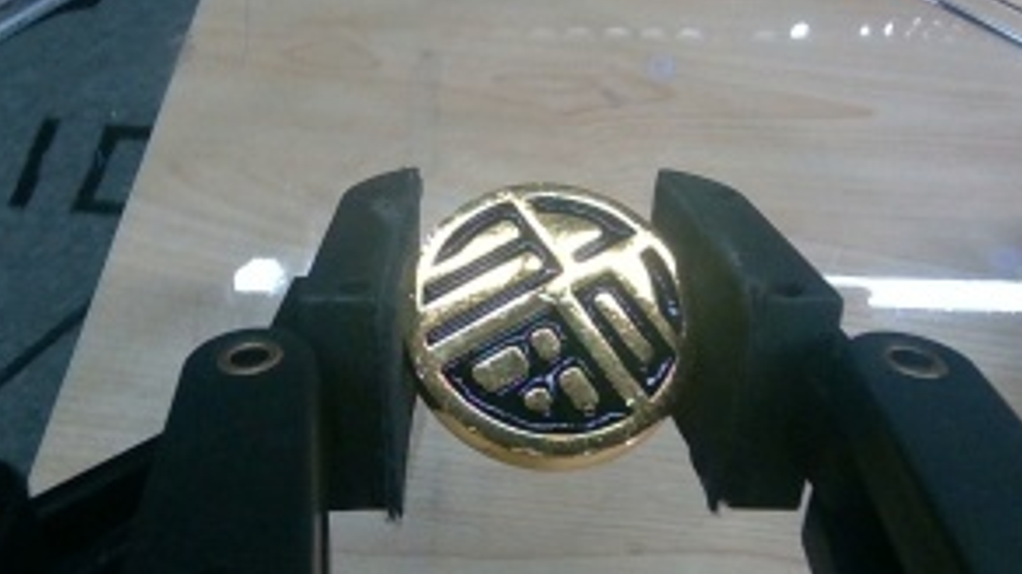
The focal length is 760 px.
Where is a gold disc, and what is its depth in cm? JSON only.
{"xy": [544, 330], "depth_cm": 8.8}
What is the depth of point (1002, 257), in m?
0.233
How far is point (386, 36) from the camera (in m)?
0.263
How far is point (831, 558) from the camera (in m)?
0.070
